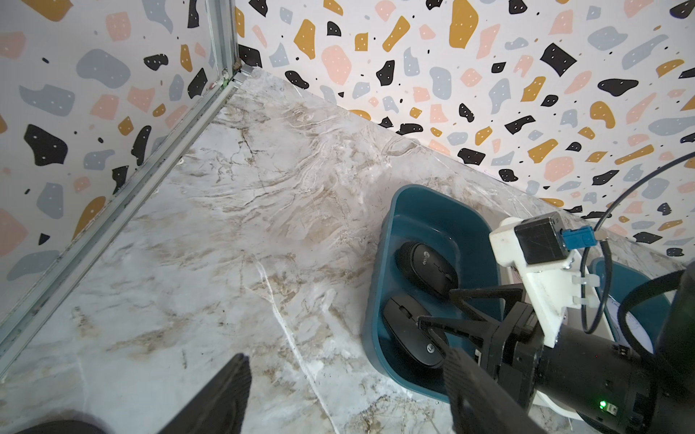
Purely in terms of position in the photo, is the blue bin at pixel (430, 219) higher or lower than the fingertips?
higher
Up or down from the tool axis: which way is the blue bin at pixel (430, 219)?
down
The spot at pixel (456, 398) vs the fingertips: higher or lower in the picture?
lower
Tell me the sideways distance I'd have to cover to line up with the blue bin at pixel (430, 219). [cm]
14.0 centimetres to the right
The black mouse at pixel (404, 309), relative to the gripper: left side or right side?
right
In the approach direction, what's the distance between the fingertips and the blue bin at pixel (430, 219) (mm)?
about 286 millimetres
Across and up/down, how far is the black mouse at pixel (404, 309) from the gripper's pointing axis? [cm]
7.7 centimetres to the right, then 13.8 centimetres down
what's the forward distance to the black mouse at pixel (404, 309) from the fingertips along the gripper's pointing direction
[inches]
about 6.5 inches
